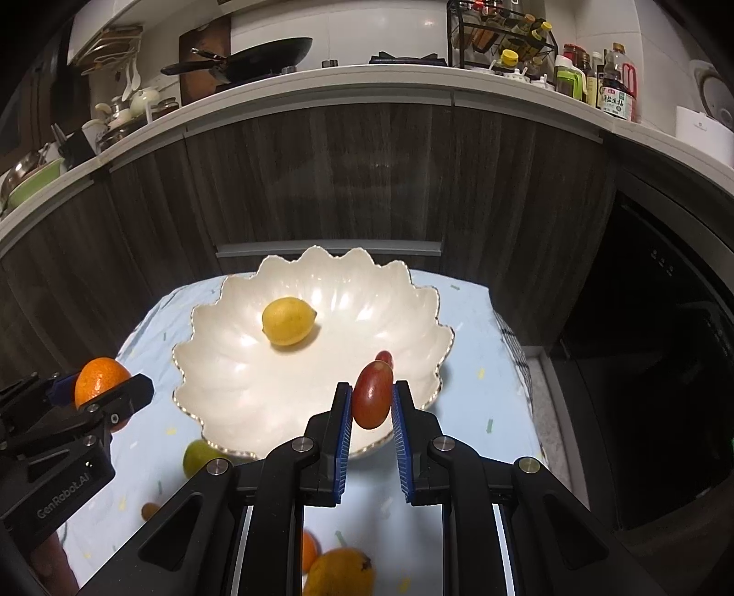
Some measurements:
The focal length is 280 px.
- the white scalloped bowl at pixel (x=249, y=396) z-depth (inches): 10.8
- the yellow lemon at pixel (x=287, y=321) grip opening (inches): 2.3
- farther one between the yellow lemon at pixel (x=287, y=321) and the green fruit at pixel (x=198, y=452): yellow lemon
